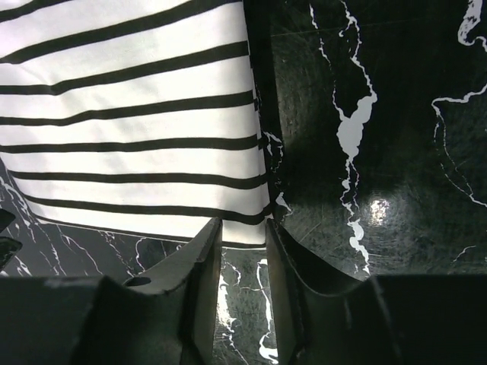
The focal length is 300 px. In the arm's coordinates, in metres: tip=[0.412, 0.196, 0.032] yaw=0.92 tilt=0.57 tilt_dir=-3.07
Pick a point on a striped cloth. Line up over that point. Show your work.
Striped cloth: pixel (131, 129)
Going straight down, the gripper lands at: (244, 223)
Error right in the image ≈ -0.063 m
Error up in the image ≈ 0.041 m
Image right, in the arm's axes = (cos(yaw), sin(yaw)) = (cos(0.92), sin(0.92)) = (0.606, 0.796)
Image up, in the arm's axes = (-sin(yaw), cos(yaw)) = (-0.796, 0.606)
Move = error right × image right + error up × image up = -0.063 × (0.606, 0.796) + 0.041 × (-0.796, 0.606) = (-0.071, -0.025) m
Goal = tip + move = (0.412, 0.196) + (-0.071, -0.025) = (0.341, 0.171) m
Length of the move = √((-0.071)² + (-0.025)²) = 0.075 m
Lined up to begin with (within 0.02 m)? 0.075 ≥ 0.02, so no
